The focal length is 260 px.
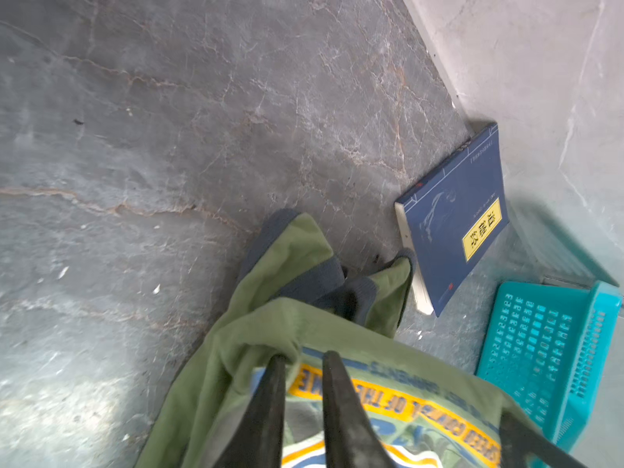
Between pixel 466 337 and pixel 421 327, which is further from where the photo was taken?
pixel 466 337

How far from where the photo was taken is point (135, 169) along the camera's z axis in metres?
0.126

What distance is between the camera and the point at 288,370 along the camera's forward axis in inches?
3.80

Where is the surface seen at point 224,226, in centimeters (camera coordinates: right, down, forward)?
(-5.3, -0.5, 15.7)

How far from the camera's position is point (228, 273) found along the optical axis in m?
0.164

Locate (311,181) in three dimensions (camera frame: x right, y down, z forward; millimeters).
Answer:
(0, -35, 187)

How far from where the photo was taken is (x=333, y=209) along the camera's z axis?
0.668ft

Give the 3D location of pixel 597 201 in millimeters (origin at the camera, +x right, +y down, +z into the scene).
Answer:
(377, -40, 355)

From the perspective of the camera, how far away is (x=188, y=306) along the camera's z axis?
153 mm

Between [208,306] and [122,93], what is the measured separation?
113 mm

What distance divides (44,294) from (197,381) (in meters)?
0.084

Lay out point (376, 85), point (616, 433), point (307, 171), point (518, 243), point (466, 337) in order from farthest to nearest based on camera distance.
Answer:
point (616, 433) → point (518, 243) → point (466, 337) → point (376, 85) → point (307, 171)

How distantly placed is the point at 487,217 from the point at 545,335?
6.83 inches

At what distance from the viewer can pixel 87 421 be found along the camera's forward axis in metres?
0.134

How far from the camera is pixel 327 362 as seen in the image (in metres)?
0.085

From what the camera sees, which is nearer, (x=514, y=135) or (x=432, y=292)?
(x=432, y=292)

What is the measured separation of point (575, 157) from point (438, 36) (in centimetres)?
22.1

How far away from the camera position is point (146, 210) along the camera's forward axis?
13.2 centimetres

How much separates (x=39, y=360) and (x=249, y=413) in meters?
0.122

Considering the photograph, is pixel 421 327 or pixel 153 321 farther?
pixel 421 327

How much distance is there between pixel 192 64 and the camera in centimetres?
13.1

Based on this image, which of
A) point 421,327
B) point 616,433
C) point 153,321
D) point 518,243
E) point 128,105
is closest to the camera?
point 128,105

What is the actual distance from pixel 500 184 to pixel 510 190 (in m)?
0.098
